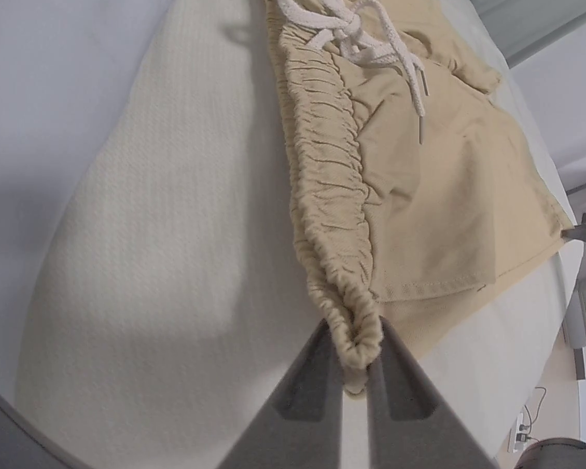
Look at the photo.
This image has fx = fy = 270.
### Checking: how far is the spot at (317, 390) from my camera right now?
6.5 cm, roughly.

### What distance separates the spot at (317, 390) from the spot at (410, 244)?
Straight line: 9.1 cm.

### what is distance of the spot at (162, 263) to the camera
Around 8.8 cm.

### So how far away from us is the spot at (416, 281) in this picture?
Roughly 12.6 cm.

